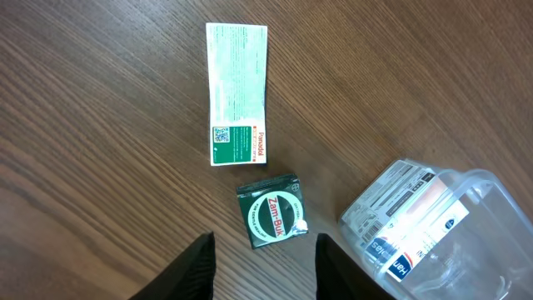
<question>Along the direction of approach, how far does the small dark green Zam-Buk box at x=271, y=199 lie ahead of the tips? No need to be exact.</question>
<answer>142 mm</answer>
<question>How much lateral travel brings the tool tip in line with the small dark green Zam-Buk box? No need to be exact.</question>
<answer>Right 4 mm</answer>
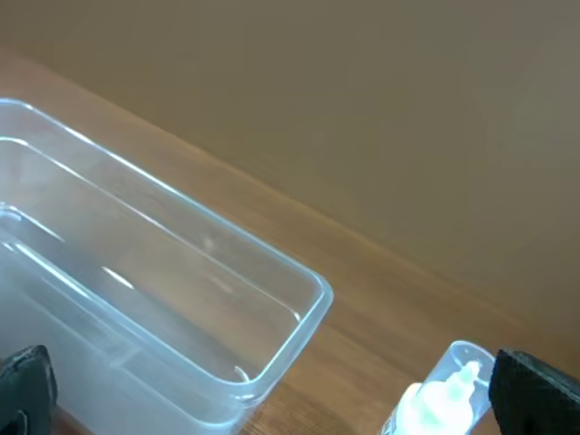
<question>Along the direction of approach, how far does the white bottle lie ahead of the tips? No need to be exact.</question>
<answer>89 mm</answer>
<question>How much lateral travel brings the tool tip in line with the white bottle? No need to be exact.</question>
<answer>Right 77 mm</answer>
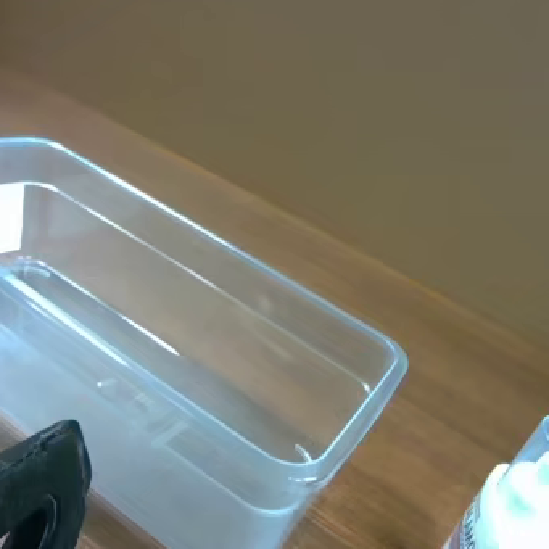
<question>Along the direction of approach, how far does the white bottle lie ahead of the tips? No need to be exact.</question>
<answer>89 mm</answer>
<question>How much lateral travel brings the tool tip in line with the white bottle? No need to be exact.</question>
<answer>Right 77 mm</answer>
